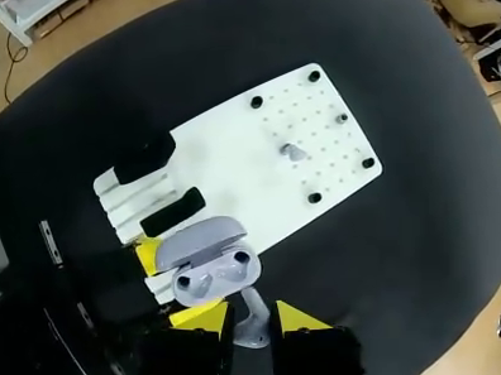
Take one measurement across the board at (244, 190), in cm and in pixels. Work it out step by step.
Actual span: about 16.0 cm
Opposite edges: (197, 115), (277, 242)
Apparent span = sqrt((277 - 197)^2 + (242 - 115)^2) = 150 px
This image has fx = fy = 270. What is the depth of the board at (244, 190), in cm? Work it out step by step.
Distance = focal length * actual span / apparent span = 270 * 16.0 / 150 = 28.8 cm
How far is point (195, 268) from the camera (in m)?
0.133
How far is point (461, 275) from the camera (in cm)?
32.7
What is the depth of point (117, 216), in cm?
25.0
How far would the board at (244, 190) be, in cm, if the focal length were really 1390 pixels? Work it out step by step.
Distance = focal length * actual span / apparent span = 1390 * 16.0 / 150 = 148.3 cm
